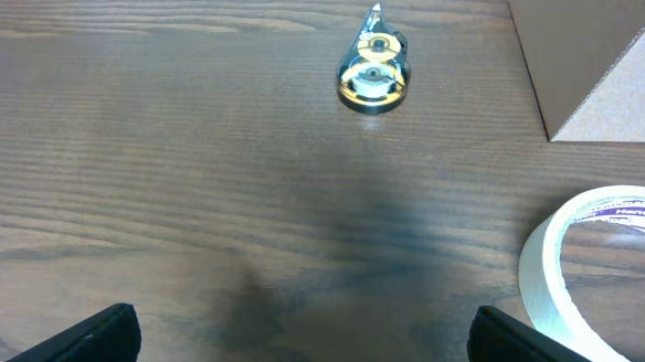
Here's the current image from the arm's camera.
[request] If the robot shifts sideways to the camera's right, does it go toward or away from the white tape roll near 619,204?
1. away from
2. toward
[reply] 2. toward
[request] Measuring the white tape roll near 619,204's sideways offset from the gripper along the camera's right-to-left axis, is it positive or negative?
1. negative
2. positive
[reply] 1. negative
